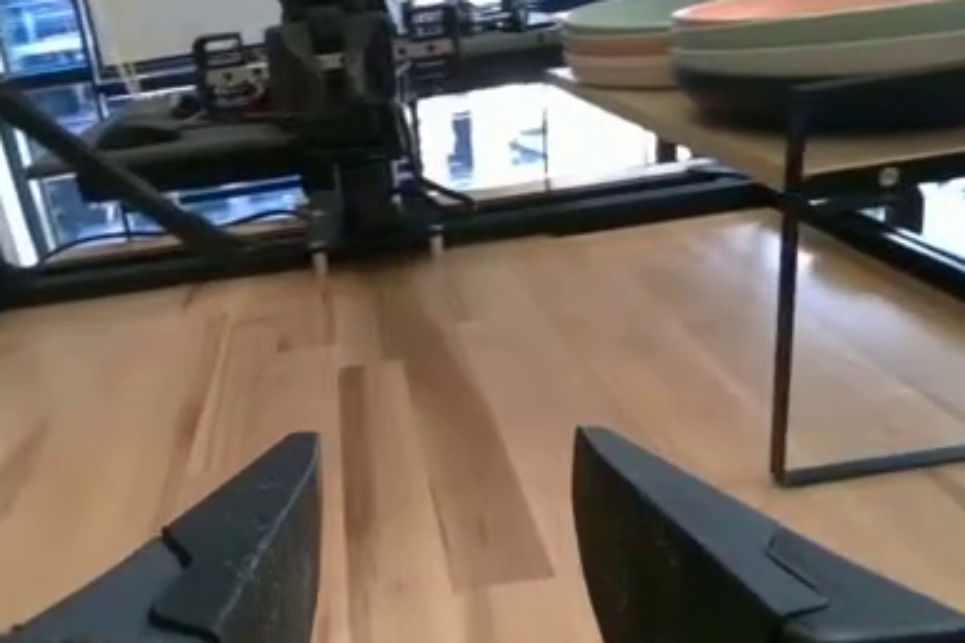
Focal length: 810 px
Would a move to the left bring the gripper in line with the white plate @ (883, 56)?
no
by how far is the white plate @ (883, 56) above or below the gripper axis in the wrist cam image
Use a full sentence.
Aligning the fingers with the white plate @ (883, 56), as seen in the wrist camera, takes a vertical move of 1.7 inches up.
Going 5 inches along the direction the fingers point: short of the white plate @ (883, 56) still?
yes
